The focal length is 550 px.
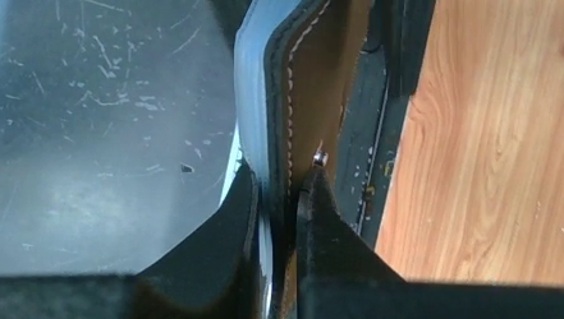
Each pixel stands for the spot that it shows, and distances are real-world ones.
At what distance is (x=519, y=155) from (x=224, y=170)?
0.845 feet

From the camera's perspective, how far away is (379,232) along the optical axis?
471 mm

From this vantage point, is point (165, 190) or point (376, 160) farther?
point (165, 190)

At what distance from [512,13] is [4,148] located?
1.737 feet

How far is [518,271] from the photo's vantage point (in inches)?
17.02

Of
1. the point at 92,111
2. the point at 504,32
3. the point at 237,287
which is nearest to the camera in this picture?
the point at 237,287

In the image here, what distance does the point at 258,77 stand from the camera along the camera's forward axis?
95 millimetres

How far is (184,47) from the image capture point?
0.533 m

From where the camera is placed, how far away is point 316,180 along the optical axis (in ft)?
0.407

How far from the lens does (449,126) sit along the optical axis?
17.74 inches

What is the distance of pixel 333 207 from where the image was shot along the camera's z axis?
0.111 m

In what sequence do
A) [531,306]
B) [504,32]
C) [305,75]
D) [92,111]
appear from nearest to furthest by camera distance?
[531,306], [305,75], [504,32], [92,111]

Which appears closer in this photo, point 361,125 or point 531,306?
point 531,306

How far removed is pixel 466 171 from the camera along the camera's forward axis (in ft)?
1.464

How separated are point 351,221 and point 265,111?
393 mm

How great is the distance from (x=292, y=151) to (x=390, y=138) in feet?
1.228

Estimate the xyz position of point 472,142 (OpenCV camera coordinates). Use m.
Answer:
(0.157, -0.014, 0.444)

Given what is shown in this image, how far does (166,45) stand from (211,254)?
48.2cm

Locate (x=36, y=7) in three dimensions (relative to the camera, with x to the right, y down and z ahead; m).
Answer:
(-0.267, -0.167, 0.598)

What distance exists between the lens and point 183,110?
20.98 inches

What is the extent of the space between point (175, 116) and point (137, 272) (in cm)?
15.4

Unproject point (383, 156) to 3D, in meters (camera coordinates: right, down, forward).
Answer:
(0.087, -0.003, 0.471)
